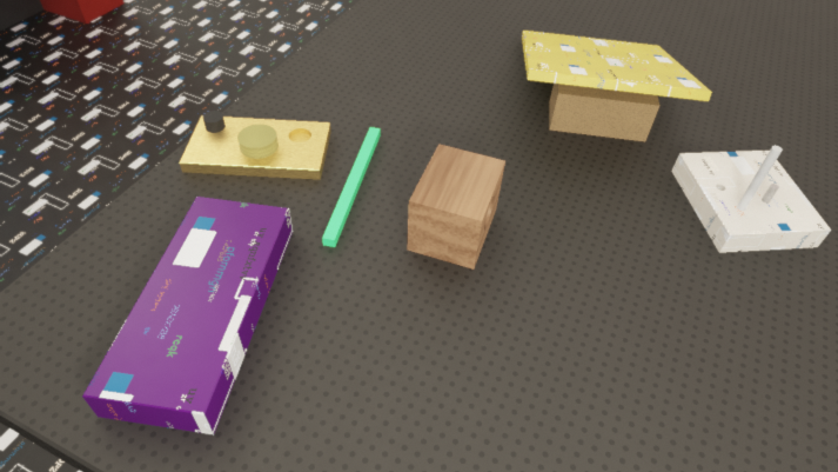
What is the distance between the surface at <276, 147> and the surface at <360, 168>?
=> 74 mm.
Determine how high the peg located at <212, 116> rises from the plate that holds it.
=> 11 mm.
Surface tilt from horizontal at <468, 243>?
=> 90 degrees.
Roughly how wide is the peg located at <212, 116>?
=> 17 mm.
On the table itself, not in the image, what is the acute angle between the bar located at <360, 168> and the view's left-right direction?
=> 78 degrees.
